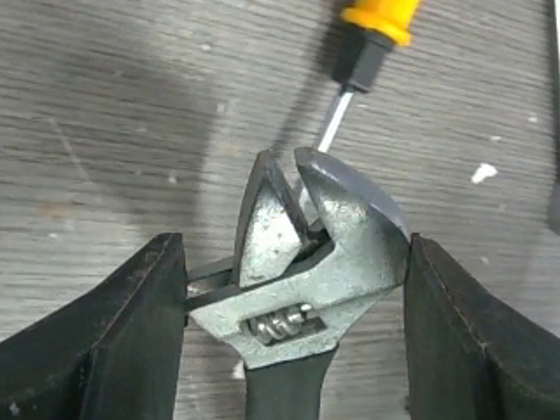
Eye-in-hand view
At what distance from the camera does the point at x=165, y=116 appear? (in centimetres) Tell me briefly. The estimated depth of the point at x=165, y=116 from the camera is 17.5 centimetres.
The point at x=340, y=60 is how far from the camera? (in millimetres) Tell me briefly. The point at x=340, y=60 has a depth from the camera of 182 millimetres.
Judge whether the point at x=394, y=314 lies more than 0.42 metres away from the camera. No.
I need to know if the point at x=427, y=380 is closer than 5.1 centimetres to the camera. No.
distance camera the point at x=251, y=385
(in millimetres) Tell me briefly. The estimated depth of the point at x=251, y=385 from the camera is 175 millimetres.
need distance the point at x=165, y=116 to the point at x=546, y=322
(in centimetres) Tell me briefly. Measured in 3D, the distance from the point at x=165, y=116 to the point at x=546, y=322 is 20.2 centimetres.
